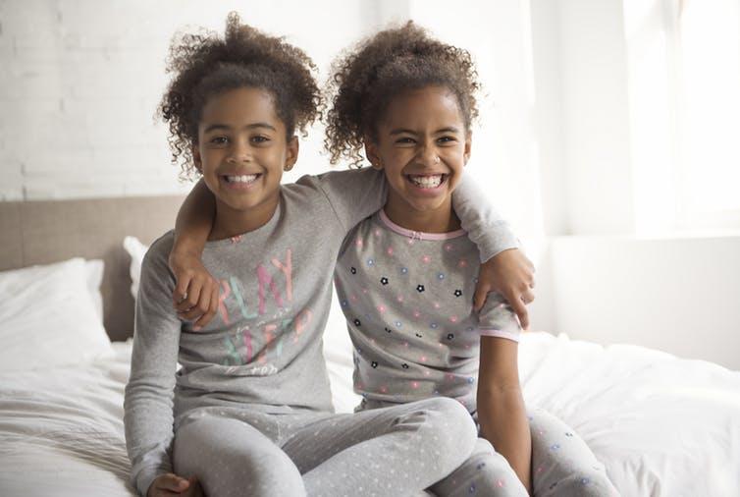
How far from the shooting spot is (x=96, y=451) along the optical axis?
152 centimetres

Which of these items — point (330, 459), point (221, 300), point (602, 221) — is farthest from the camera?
point (602, 221)

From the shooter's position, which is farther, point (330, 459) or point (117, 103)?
point (117, 103)

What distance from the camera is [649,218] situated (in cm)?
353

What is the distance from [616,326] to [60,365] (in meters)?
2.20

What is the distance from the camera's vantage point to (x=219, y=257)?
4.87ft

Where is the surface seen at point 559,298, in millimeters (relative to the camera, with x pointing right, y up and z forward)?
(878, -229, 3770)

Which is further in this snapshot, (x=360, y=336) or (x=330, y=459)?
(x=360, y=336)

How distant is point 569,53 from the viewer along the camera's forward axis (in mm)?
3764

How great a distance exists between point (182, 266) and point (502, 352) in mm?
573

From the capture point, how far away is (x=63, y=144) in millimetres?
3207

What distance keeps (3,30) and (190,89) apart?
1.94 m

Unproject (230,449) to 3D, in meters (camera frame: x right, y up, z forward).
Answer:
(-0.20, -0.29, 1.17)

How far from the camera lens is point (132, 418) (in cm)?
133

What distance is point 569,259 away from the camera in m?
3.66

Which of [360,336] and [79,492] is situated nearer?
[79,492]

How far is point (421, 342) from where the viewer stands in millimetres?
1504

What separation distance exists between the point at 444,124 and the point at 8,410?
119 cm

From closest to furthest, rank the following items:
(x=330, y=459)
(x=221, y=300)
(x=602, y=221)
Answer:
(x=330, y=459), (x=221, y=300), (x=602, y=221)

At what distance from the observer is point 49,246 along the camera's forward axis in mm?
3035

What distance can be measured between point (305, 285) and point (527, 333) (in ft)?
4.84

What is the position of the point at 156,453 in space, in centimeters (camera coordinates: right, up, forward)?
(-34, -32, 128)

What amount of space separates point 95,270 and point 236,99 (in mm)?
1769
